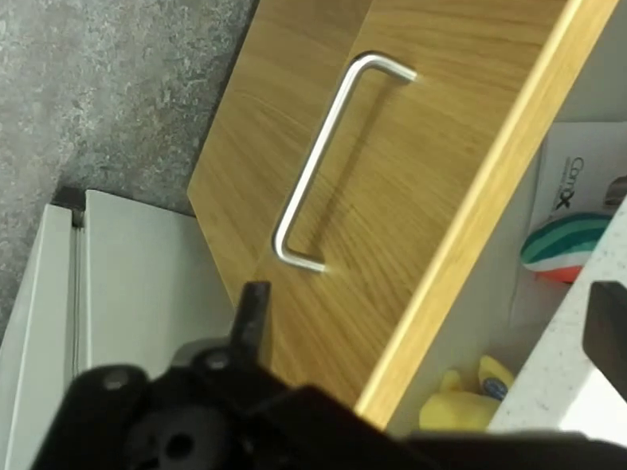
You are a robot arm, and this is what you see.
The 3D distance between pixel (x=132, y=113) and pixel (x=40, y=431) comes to 0.615 metres.
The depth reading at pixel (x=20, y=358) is 0.551 metres.
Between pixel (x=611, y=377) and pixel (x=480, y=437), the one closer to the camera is pixel (x=480, y=437).
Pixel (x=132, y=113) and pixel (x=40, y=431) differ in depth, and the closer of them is pixel (x=40, y=431).
